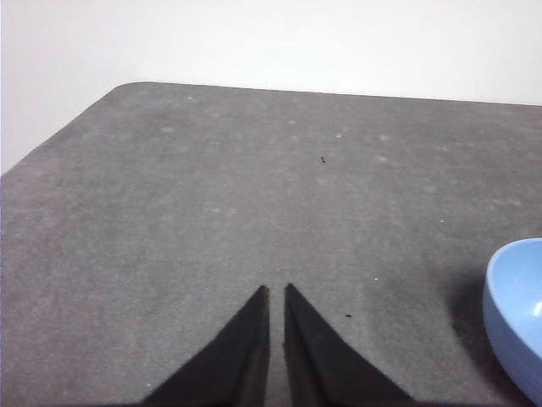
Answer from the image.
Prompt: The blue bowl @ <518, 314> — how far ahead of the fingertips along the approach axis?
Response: about 0.116 metres

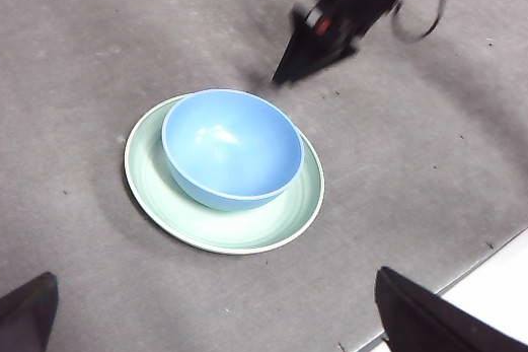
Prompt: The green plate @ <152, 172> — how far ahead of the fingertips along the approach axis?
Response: about 0.323 metres

